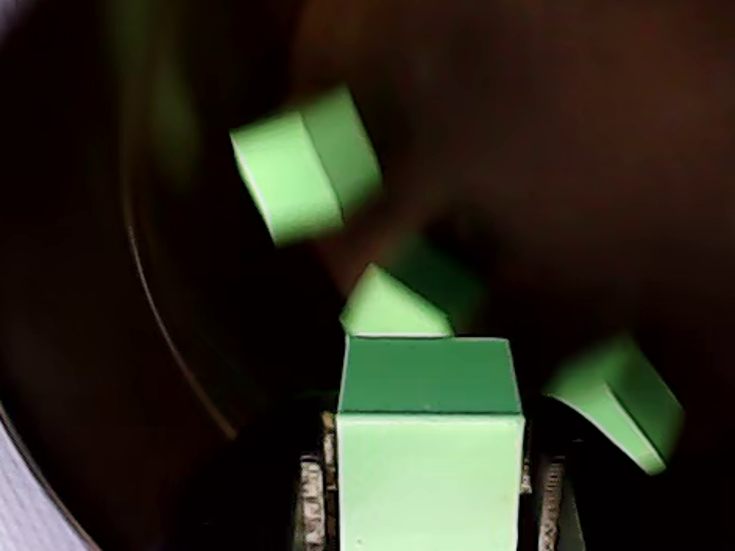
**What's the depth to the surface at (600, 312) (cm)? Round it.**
18

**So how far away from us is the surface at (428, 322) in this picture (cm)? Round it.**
17

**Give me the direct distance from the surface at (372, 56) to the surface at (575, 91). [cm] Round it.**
4

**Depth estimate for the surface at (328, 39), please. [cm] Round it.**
17

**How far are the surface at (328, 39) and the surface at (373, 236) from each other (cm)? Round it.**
5

